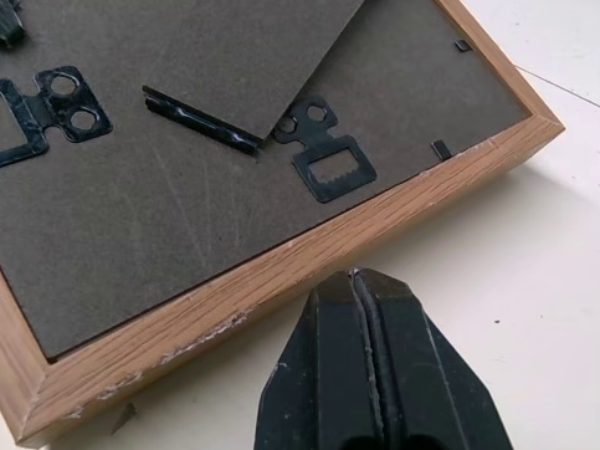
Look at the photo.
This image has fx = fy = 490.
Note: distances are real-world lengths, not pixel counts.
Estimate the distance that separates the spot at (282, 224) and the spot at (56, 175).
0.051 m.

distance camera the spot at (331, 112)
0.135 m.

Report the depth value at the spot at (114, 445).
0.102 m.

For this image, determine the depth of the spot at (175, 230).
0.107 m.

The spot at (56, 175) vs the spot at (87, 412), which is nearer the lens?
The spot at (87, 412).

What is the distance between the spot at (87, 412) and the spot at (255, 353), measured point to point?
0.040 m.

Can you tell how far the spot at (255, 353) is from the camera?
0.115 m.

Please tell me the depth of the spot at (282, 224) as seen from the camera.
0.114 m.

